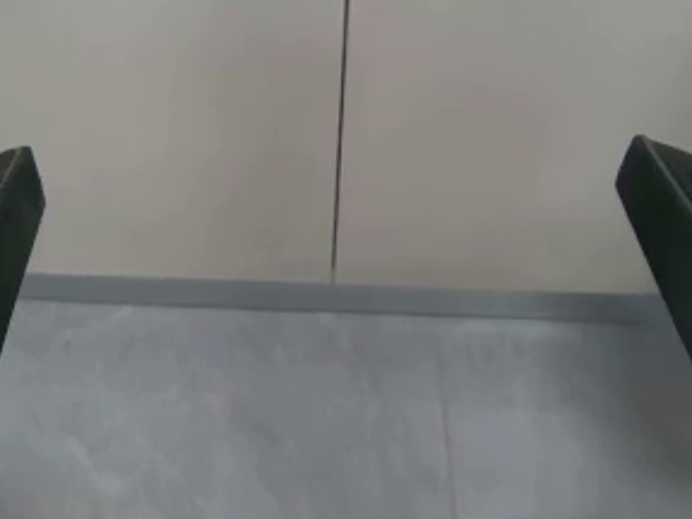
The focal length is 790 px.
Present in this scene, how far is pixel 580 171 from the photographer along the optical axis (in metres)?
0.746

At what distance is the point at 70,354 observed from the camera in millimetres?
926

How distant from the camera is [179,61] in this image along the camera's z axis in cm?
63.3

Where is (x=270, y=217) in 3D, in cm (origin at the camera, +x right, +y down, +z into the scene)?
(-7.7, -4.4, 78.7)

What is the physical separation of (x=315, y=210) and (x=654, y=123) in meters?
0.319

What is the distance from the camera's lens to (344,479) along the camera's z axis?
85.9 centimetres

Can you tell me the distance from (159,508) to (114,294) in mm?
280

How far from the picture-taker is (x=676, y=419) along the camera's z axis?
36.58 inches

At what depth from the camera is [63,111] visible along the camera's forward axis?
669 mm

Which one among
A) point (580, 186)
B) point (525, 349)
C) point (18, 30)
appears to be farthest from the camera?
point (525, 349)

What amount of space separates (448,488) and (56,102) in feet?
1.843

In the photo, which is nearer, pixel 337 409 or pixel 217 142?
pixel 217 142

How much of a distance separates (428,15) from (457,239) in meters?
0.276

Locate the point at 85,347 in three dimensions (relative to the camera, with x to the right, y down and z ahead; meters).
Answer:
(-0.317, 0.106, 0.935)

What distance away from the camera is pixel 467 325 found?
0.990 m

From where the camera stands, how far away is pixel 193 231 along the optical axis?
797 mm

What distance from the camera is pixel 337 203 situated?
2.547 feet

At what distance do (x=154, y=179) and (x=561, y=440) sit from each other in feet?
1.743

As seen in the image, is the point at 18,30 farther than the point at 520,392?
No

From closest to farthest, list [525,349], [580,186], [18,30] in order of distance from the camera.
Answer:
[18,30], [580,186], [525,349]

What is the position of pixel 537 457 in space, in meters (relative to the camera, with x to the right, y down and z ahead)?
(0.207, 0.214, 0.887)

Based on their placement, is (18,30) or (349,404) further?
(349,404)

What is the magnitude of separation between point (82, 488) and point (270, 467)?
0.202 meters
